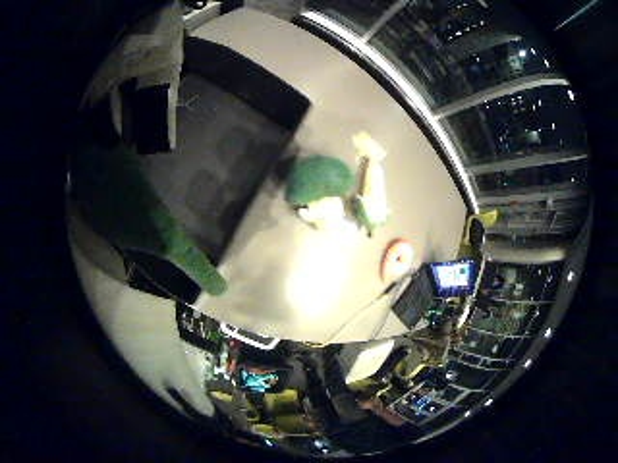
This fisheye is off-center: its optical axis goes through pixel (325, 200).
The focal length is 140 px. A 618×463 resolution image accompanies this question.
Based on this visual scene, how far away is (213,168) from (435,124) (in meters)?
2.172

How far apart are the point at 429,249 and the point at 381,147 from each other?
1.746 ft

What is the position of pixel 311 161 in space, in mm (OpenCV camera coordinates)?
(-30, -60, 269)

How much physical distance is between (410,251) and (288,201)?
440 millimetres

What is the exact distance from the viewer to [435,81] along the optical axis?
70.72 inches

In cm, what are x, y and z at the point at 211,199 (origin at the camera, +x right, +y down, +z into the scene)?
(-24.3, 1.5, 24.9)

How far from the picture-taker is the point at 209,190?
0.249 meters

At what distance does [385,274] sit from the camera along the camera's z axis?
41.8cm

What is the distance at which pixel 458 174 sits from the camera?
1705 mm

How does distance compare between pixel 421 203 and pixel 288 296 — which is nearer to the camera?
pixel 288 296

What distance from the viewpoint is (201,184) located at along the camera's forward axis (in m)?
0.242

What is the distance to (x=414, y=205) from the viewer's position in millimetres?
523

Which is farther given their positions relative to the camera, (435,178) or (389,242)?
(435,178)

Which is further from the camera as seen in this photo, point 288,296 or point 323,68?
point 323,68

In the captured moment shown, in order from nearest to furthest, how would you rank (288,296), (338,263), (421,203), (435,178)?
(288,296), (338,263), (421,203), (435,178)

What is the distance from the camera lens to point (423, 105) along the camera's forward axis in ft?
4.564

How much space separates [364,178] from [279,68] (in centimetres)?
41.6

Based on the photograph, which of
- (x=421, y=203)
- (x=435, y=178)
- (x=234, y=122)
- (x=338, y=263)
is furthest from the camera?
(x=435, y=178)

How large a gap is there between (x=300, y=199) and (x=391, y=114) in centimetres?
49.9

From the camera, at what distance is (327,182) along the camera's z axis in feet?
0.911

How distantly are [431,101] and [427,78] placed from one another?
779mm

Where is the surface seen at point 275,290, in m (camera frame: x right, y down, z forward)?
(-0.128, 0.237, 0.295)

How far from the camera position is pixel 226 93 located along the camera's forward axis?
10.34 inches
